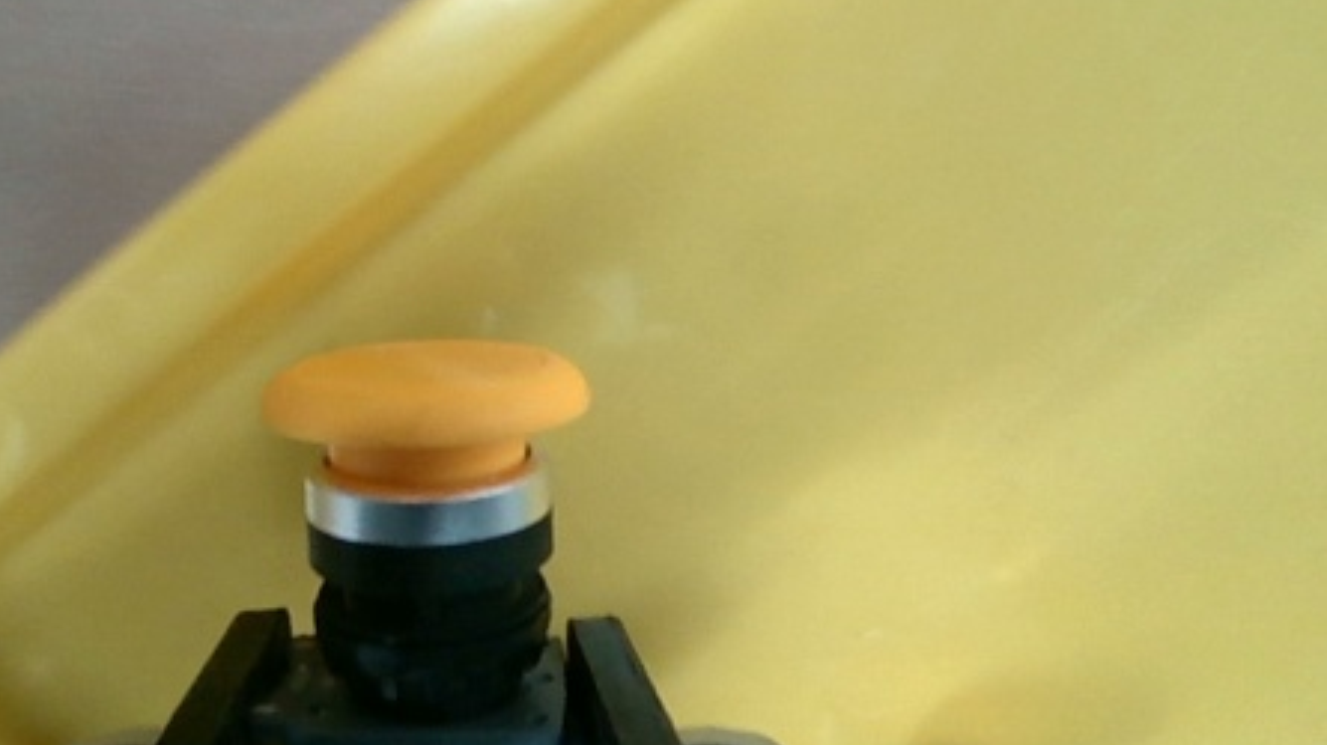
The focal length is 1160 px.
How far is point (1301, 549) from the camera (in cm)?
19.3
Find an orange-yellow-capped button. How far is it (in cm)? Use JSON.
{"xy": [424, 418], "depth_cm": 13.1}
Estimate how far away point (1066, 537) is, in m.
0.189
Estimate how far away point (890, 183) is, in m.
0.173
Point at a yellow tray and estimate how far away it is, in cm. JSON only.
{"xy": [949, 120], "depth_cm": 17.2}
